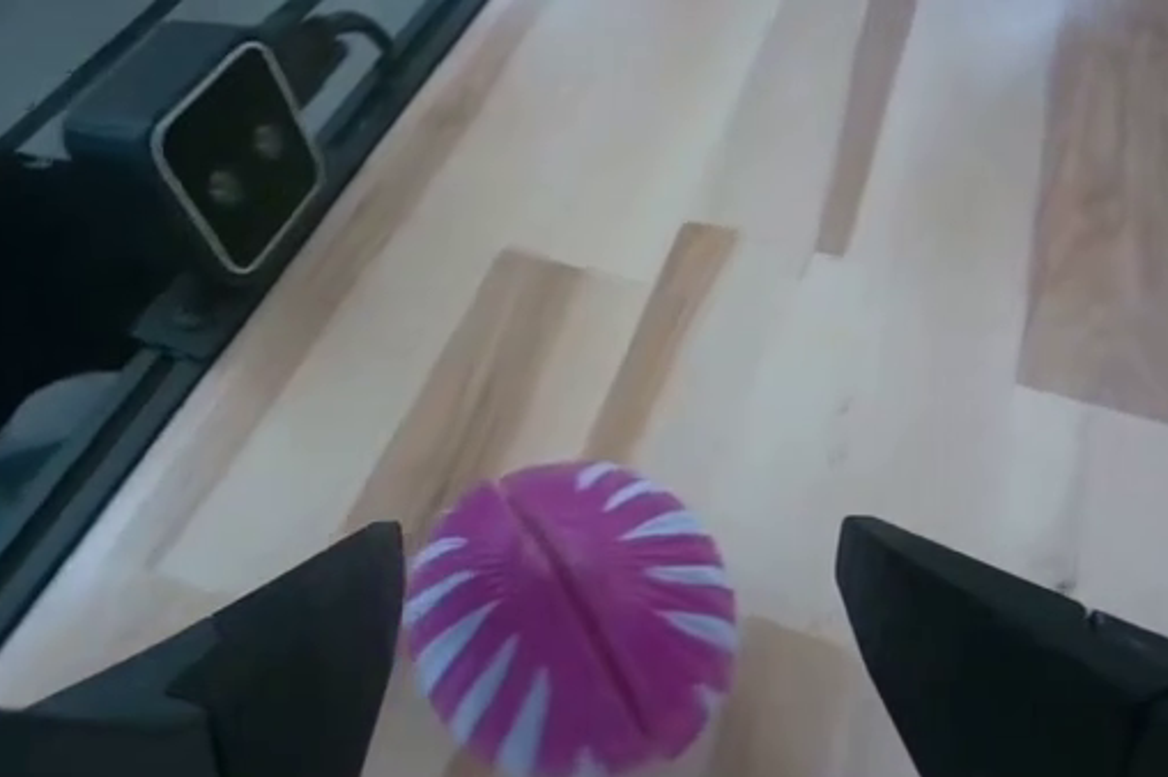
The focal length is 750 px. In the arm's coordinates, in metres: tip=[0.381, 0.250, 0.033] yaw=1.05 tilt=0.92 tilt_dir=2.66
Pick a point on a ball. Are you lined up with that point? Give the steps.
Ball: pixel (569, 617)
Going straight down, the gripper lands at: (624, 554)
Offset right in the picture ≈ -0.008 m
Offset up in the picture ≈ -0.009 m
Picture right, in the arm's axes = (cos(yaw), sin(yaw)) = (cos(1.05), sin(1.05)) = (0.498, 0.867)
Picture up, in the arm's axes = (-sin(yaw), cos(yaw)) = (-0.867, 0.498)
Move = offset right * picture right + offset up * picture up = -0.008 * (0.498, 0.867) + (-0.009) * (-0.867, 0.498) = (0.004, -0.011) m
Target = tip + move = (0.381, 0.250) + (0.004, -0.011) = (0.385, 0.239) m
Distance to move = sqrt(0.004^2 + (-0.011)^2) = 0.012 m
Lined up (within 0.02 m)? 0.012 < 0.02, so yes
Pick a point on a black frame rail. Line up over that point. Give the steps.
Black frame rail: pixel (189, 316)
Going straight down, the gripper lands at: (624, 554)
Offset right in the picture ≈ -0.106 m
Offset up in the picture ≈ 0.083 m
Picture right, in the arm's axes = (cos(yaw), sin(yaw)) = (cos(1.05), sin(1.05)) = (0.498, 0.867)
Picture up, in the arm's axes = (-sin(yaw), cos(yaw)) = (-0.867, 0.498)
Move = offset right * picture right + offset up * picture up = -0.106 * (0.498, 0.867) + 0.083 * (-0.867, 0.498) = (-0.125, -0.051) m
Target = tip + move = (0.381, 0.250) + (-0.125, -0.051) = (0.256, 0.199) m
Distance to move = sqrt((-0.125)^2 + (-0.051)^2) = 0.135 m
Lined up before the move (within 0.02 m)? 0.135 >= 0.02, so no
